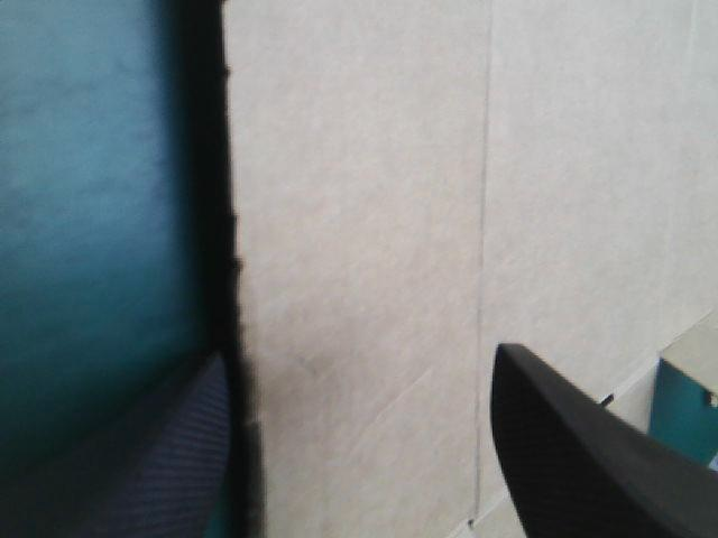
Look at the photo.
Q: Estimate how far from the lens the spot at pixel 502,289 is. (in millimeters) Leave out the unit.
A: 207
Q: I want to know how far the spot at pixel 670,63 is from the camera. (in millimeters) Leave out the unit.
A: 289
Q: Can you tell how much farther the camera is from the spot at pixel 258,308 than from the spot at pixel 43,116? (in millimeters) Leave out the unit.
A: 36
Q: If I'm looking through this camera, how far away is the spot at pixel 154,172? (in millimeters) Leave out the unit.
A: 111
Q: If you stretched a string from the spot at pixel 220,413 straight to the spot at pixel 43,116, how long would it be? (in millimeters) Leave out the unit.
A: 64
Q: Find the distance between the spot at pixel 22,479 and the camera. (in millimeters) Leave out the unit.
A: 72
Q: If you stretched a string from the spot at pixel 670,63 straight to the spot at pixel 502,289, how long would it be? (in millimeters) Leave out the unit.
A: 174
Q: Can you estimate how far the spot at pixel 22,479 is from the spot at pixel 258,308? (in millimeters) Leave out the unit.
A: 65
